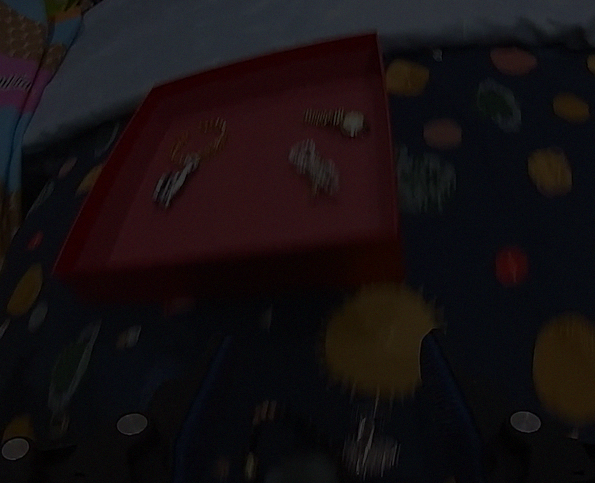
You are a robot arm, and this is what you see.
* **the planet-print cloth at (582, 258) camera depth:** 8 inches
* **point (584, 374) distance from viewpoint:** 7 inches
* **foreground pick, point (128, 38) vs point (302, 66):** point (302, 66)
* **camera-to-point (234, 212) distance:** 13 inches
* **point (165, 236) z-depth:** 13 inches
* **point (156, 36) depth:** 22 inches
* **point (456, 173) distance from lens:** 11 inches
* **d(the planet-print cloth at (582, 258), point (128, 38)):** 27 inches
